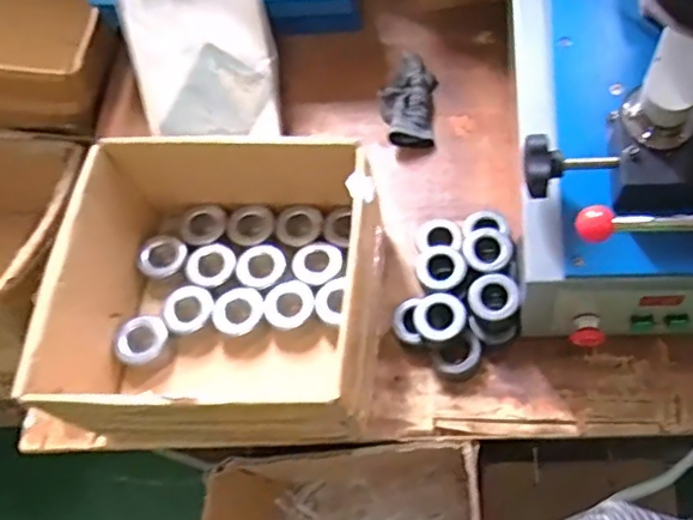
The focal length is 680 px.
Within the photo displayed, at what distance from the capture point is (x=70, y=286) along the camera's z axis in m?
0.80

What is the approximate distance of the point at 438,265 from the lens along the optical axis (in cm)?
84.5

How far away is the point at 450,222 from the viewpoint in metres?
0.88

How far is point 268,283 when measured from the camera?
0.89 m

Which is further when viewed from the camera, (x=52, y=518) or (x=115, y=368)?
(x=52, y=518)

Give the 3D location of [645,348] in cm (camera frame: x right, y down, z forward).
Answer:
(37.7, 11.1, 79.9)

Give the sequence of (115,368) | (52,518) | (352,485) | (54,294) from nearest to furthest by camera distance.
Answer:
(54,294) < (115,368) < (352,485) < (52,518)

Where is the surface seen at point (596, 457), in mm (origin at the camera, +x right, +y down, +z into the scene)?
(494, 392, 1266)

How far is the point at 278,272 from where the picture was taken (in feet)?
2.92

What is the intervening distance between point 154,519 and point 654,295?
1207mm

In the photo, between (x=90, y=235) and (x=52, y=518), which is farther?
(x=52, y=518)

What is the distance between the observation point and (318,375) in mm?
877

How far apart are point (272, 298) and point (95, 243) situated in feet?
0.67

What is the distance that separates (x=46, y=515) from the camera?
5.134ft

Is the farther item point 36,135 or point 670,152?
point 36,135

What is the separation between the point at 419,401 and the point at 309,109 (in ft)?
1.57

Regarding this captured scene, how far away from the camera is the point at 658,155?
2.012ft

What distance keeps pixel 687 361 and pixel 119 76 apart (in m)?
0.90

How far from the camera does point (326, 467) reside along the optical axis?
1.01 metres

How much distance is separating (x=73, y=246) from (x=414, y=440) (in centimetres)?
43.6

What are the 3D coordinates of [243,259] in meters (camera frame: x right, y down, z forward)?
(-0.124, 0.000, 0.899)

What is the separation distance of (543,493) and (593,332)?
70.5cm

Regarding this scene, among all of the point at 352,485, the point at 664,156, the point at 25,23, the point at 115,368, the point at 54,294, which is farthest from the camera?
the point at 25,23
